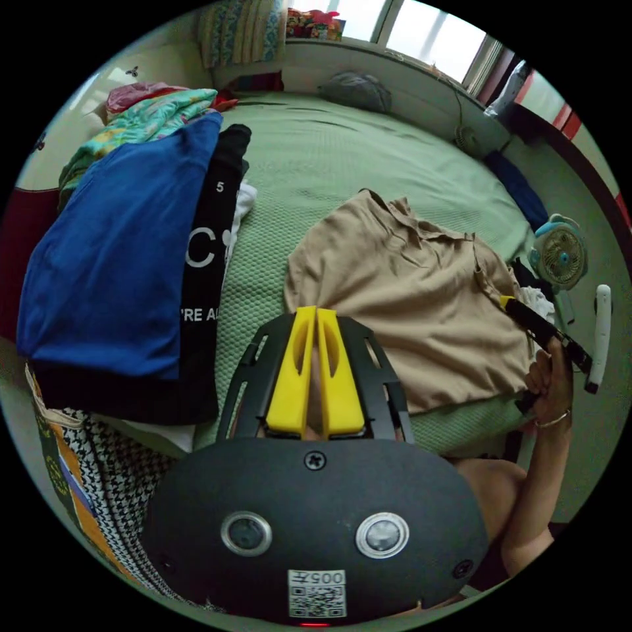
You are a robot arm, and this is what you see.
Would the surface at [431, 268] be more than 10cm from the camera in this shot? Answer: Yes
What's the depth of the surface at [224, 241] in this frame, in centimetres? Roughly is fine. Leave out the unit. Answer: 16
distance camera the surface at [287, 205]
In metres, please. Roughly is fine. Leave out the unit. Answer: 0.25
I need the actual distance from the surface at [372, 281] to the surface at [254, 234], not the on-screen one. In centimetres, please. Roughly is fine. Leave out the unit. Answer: 17
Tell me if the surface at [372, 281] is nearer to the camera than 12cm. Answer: No
